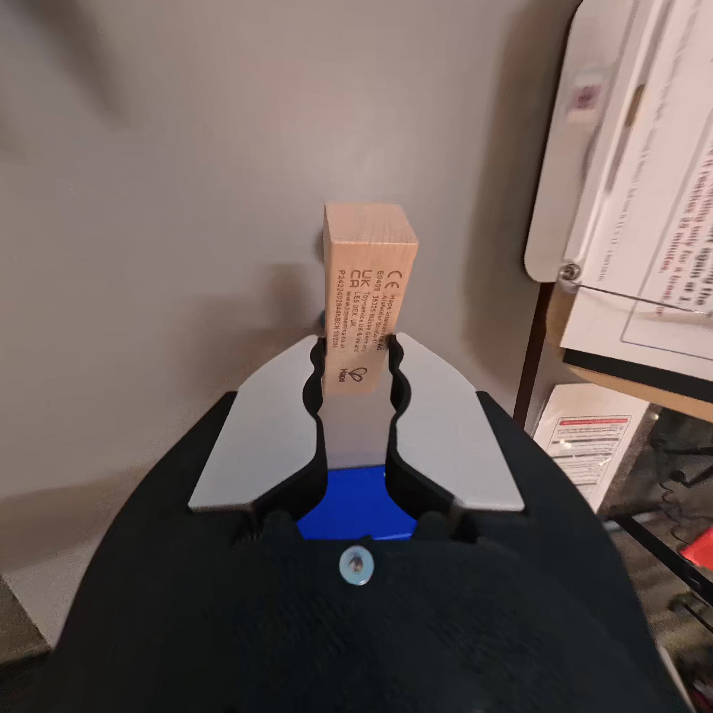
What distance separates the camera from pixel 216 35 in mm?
199

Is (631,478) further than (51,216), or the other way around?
(631,478)

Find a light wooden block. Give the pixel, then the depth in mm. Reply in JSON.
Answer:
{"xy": [365, 293], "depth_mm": 114}

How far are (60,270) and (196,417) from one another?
15.6cm

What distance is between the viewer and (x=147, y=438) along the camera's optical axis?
289 mm

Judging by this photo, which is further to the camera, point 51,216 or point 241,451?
point 51,216

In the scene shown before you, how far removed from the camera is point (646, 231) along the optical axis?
17.7 centimetres

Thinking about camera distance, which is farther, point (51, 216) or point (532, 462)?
point (51, 216)

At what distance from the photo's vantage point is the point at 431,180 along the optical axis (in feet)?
0.85

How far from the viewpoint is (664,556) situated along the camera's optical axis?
1.61 metres

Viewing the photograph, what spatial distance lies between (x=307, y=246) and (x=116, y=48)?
166mm

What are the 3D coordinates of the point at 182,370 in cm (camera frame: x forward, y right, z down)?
(27.3, -15.8, 1.3)

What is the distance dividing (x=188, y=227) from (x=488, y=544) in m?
0.27

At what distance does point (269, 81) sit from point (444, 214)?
169 millimetres

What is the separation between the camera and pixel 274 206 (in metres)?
0.24

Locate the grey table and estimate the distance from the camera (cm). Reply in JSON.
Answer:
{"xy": [174, 193], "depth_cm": 22.5}

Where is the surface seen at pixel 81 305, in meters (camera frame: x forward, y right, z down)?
(0.237, -0.218, -0.041)

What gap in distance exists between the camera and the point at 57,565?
318 mm

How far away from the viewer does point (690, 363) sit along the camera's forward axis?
17.8cm
